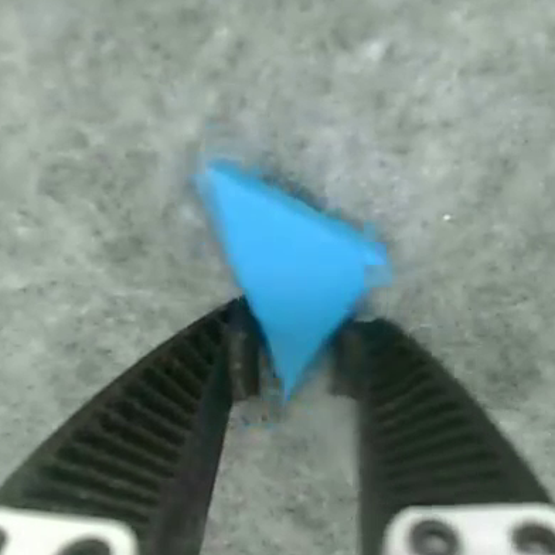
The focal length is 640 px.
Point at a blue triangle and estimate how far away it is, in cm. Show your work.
Position in the image: (295, 261)
Endpoints: (238, 284), (368, 229)
Apparent span = √((368 − 238)² + (284 − 229)²) = 141 px
Real span ≈ 2.5 cm
Depth = focal length × real span / apparent span = 640 × 2.5 / 141 = 11.3 cm
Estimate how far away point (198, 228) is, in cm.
10.9
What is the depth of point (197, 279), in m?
0.113
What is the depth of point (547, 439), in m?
0.133
